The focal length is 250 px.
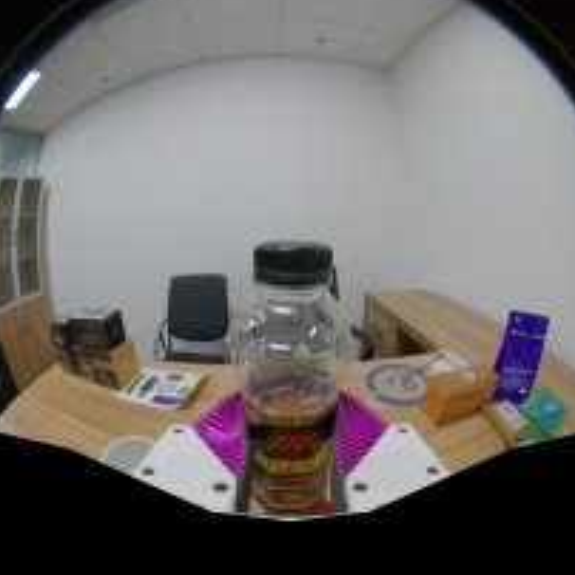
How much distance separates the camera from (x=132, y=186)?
1.473 metres

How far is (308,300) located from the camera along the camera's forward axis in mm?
97

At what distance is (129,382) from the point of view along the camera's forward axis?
463mm

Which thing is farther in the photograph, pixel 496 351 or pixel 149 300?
pixel 149 300

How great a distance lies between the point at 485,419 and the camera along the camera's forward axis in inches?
11.92

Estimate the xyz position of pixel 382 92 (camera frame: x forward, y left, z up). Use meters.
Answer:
(1.434, -0.771, 1.618)

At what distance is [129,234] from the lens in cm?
154.2

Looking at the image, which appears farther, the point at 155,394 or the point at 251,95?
the point at 251,95

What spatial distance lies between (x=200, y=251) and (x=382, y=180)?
1.380 m

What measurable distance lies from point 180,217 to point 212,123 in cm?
72.9

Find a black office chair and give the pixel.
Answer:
(194, 314)

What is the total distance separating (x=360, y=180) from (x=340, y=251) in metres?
0.535

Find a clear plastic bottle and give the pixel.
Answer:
(291, 377)

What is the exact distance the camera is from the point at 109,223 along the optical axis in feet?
4.948

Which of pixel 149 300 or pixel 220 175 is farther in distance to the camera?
pixel 149 300

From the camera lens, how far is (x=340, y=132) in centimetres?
150.3

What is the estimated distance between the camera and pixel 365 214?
1629mm

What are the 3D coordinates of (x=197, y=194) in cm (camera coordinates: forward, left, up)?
(153.4, 61.0, 63.1)

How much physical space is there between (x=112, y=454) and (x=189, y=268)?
155.4cm

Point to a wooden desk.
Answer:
(86, 405)

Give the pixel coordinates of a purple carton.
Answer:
(519,351)

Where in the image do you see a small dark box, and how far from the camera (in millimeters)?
(92, 340), 403 millimeters
